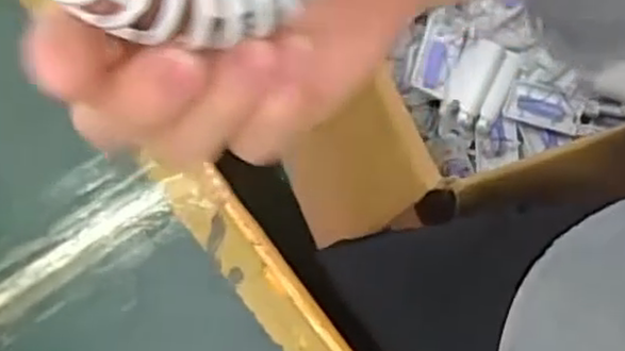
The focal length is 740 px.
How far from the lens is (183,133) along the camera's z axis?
20.5 centimetres

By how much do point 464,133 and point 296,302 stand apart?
0.481 m

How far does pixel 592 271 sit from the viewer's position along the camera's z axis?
0.461 metres

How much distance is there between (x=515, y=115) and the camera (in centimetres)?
78.8

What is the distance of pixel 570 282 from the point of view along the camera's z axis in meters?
0.468

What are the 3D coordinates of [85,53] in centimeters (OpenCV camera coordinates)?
(-5.1, -2.7, 18.0)

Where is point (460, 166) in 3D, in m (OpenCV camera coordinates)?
(0.163, -0.009, 0.800)

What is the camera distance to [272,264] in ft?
1.268

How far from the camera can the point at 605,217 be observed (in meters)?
0.475

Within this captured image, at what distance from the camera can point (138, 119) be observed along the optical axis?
0.647 ft

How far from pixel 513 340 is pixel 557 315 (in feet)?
0.112

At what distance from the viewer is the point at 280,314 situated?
14.74 inches

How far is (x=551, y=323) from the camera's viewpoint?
1.532 feet

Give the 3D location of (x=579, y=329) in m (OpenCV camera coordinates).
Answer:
(0.173, 0.099, 0.456)

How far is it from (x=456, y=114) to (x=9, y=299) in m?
0.536
